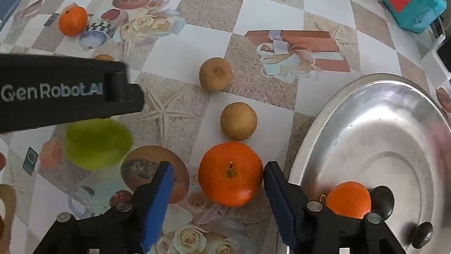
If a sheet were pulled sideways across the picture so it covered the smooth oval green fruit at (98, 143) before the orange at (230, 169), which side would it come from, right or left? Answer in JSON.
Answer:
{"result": "left"}
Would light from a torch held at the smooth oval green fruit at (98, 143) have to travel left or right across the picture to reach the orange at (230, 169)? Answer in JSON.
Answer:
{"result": "right"}
